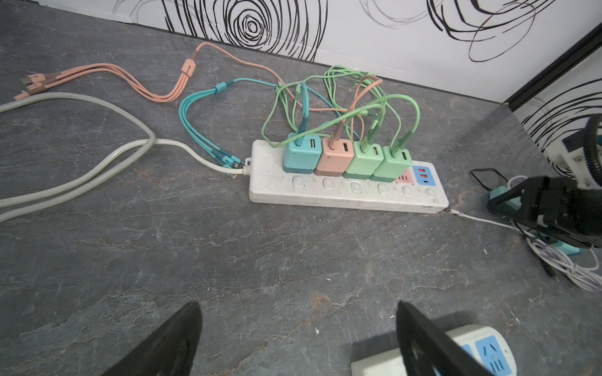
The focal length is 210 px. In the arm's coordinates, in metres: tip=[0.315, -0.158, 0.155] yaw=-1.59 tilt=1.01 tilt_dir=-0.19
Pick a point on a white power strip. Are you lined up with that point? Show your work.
White power strip: pixel (274, 185)
Spot straight below the gripper: (259, 316)
Gap right in the image ≈ 0.004 m
Gap up in the image ≈ 0.132 m
Image right, in the arm's axes = (cos(yaw), sin(yaw)) = (cos(-1.59), sin(-1.59)) = (-0.019, -1.000)
Image up, in the arm's axes = (-sin(yaw), cos(yaw)) = (1.000, -0.019)
Move = gap right · image right + gap up · image up = 0.004 · (-0.019, -1.000) + 0.132 · (1.000, -0.019) = (0.132, -0.007) m
New position = tip + move = (0.315, -0.158) + (0.132, -0.007) = (0.447, -0.165) m
Length of the move = √(0.132² + (-0.007)²) = 0.132 m
Lined up (within 0.02 m)? 0.132 ≥ 0.02, so no
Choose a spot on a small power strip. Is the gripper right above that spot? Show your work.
Small power strip: pixel (481, 341)
Spot straight below the gripper: (259, 316)
Gap right in the image ≈ 0.248 m
Gap up in the image ≈ -0.026 m
Image right, in the arm's axes = (cos(yaw), sin(yaw)) = (cos(-1.59), sin(-1.59)) = (-0.019, -1.000)
Image up, in the arm's axes = (-sin(yaw), cos(yaw)) = (1.000, -0.019)
Move = gap right · image right + gap up · image up = 0.248 · (-0.019, -1.000) + (-0.026) · (1.000, -0.019) = (-0.031, -0.248) m
New position = tip + move = (0.315, -0.158) + (-0.031, -0.248) = (0.284, -0.406) m
Length of the move = √((-0.031)² + (-0.248)²) = 0.250 m
Lined up (within 0.02 m)? 0.250 ≥ 0.02, so no
